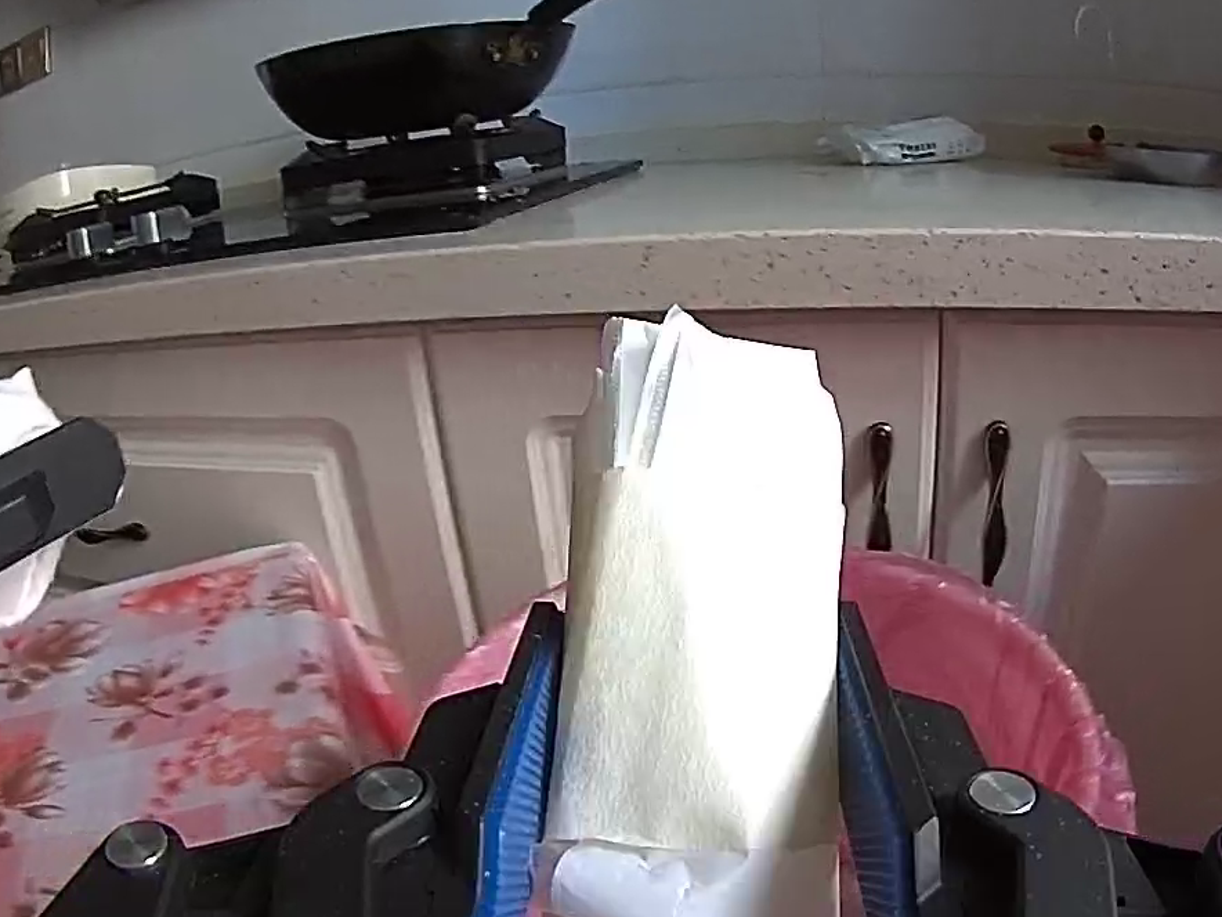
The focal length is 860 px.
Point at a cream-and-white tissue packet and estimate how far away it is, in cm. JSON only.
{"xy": [687, 852], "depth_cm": 9.5}
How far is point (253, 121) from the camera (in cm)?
103.9
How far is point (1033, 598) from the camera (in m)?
0.476
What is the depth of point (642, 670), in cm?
10.3
